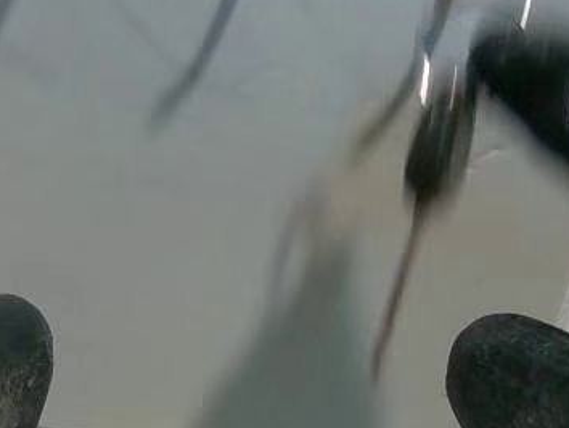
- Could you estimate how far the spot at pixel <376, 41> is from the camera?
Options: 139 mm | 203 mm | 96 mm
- 203 mm
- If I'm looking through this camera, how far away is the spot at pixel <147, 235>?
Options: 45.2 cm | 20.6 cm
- 20.6 cm
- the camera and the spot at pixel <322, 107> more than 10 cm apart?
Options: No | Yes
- Yes
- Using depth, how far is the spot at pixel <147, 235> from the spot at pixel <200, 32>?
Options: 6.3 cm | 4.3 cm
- 6.3 cm
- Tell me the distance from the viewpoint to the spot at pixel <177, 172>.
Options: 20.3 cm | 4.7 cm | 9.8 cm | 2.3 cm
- 20.3 cm
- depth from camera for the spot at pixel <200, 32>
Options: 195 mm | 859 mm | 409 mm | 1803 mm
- 195 mm
